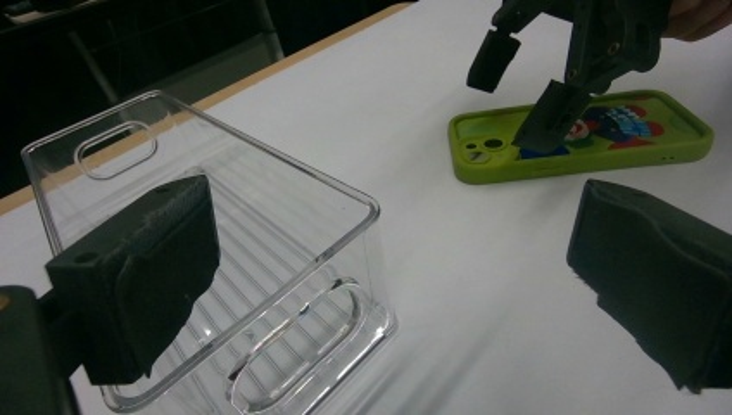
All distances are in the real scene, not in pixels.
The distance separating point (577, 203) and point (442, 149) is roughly 10 cm.
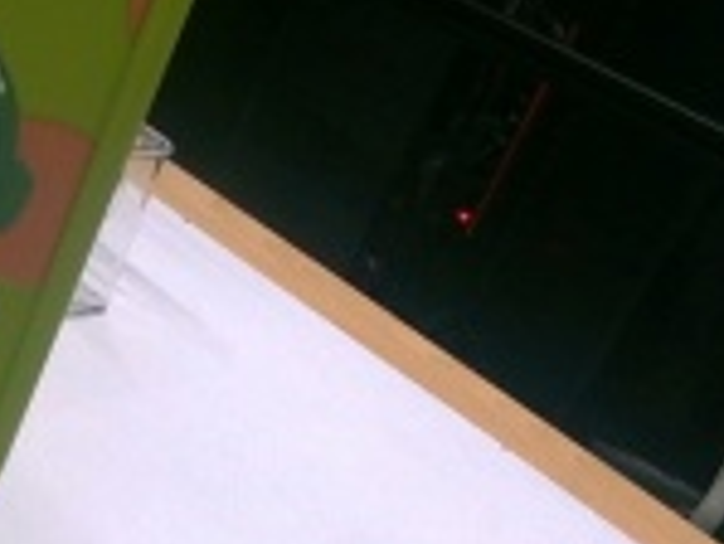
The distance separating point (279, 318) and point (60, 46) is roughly 34 cm.
